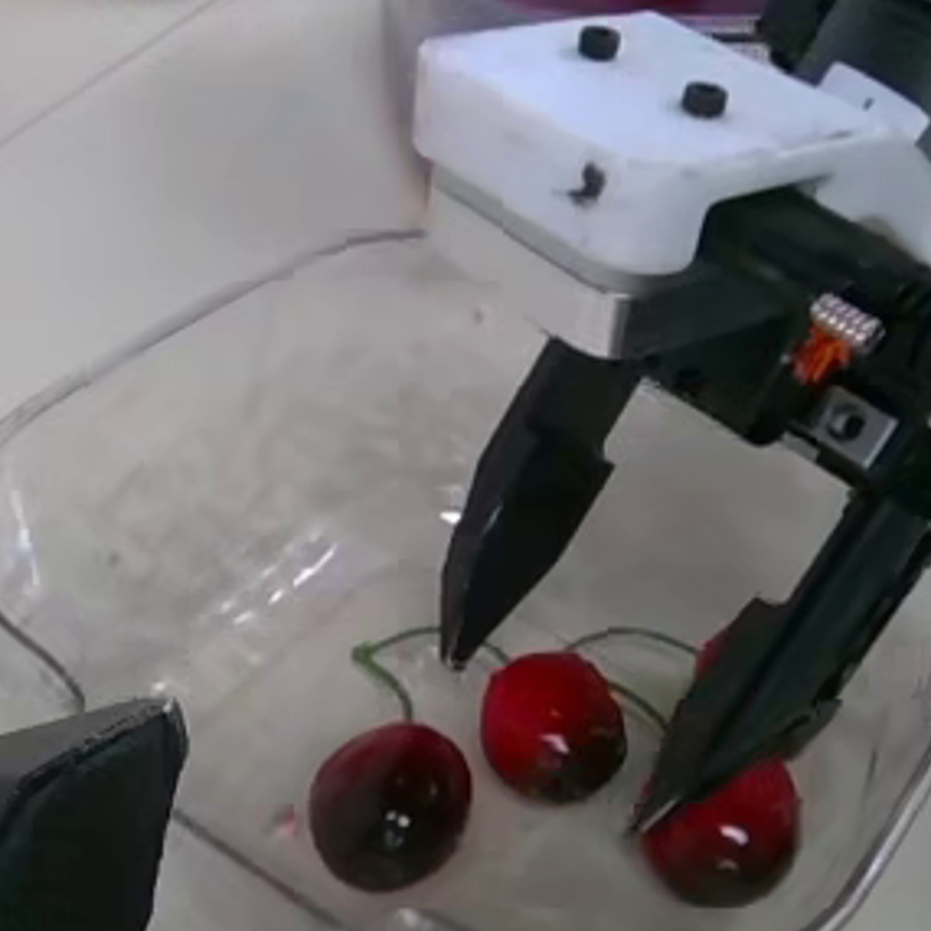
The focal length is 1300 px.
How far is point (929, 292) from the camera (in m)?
0.164
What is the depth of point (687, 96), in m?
0.150
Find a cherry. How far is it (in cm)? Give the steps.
Position in the image: (550, 710)
Endpoints: (553, 651), (553, 801)
Apparent size = 801 - 651 = 150 px
Physical size ≈ 3.0 cm
Distance from the camera = focal length · physical size / apparent size = 1300 · 3.0 / 150 = 26.0 cm
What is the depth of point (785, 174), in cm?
15.1
